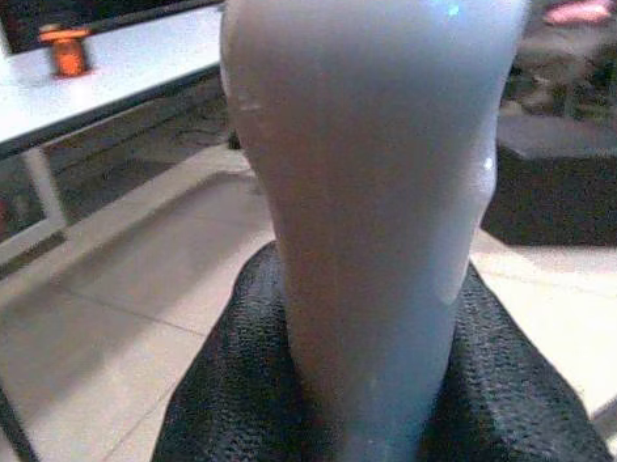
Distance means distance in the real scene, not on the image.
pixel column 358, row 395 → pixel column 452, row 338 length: 16 mm
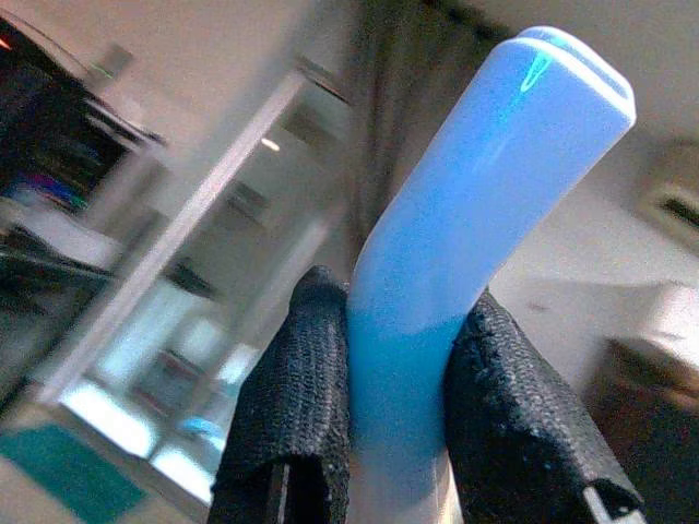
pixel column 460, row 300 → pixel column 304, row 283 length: 31 mm
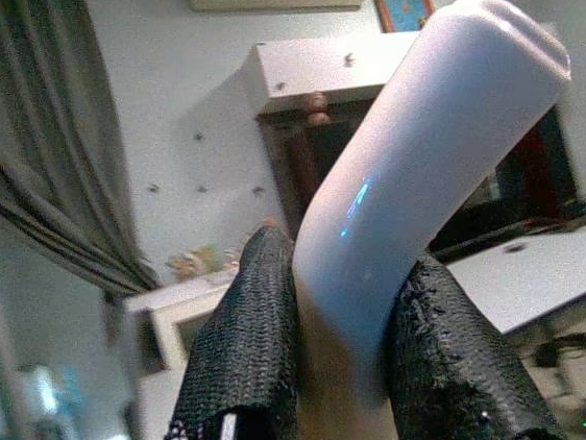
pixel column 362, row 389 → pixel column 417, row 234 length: 30 mm
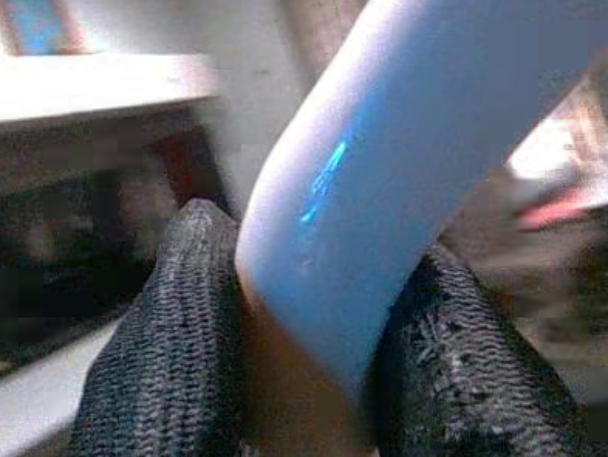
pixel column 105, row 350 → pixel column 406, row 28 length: 49 mm
